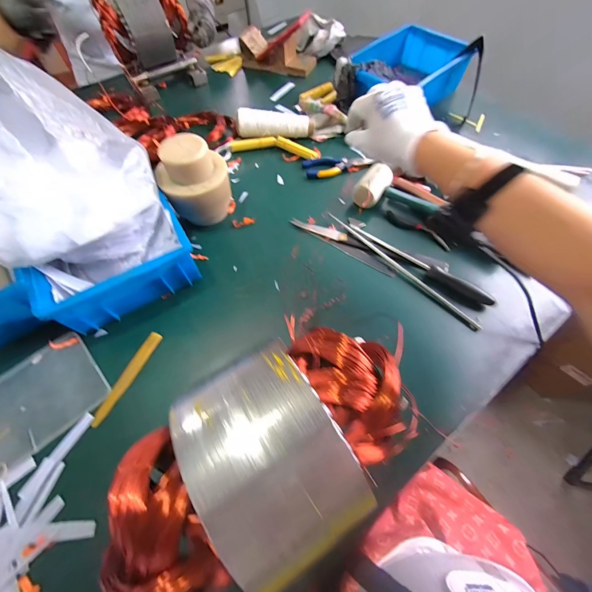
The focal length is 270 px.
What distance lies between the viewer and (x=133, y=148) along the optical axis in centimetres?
37.8

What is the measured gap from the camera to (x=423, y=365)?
1.361ft

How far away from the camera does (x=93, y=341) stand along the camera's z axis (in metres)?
0.393

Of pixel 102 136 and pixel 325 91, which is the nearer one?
pixel 102 136

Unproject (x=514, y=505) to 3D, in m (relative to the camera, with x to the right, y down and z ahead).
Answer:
(0.739, 0.707, 0.913)

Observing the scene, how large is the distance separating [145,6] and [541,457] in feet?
5.916

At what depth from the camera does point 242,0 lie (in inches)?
72.52

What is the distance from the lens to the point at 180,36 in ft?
2.261

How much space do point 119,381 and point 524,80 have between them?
6.508 feet

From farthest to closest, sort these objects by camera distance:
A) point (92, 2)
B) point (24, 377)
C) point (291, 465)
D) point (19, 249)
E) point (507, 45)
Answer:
point (507, 45)
point (92, 2)
point (24, 377)
point (19, 249)
point (291, 465)

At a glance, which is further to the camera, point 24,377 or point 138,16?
point 138,16

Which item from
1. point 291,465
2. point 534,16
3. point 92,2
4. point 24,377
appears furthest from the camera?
point 534,16

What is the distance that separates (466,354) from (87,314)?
53.9cm

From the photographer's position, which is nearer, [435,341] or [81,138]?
[81,138]

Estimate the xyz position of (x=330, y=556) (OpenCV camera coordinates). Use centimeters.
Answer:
(5.1, 37.8, 39.4)

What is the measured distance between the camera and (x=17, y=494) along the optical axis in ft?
1.000

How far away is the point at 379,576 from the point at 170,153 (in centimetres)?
63.7

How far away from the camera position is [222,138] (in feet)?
2.083

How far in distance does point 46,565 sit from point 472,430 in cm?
124.8

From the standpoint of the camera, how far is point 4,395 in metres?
0.351

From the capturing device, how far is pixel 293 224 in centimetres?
49.6

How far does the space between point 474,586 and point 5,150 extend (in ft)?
2.302

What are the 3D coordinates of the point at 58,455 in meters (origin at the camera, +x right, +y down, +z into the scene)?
(-0.285, 0.191, 0.325)
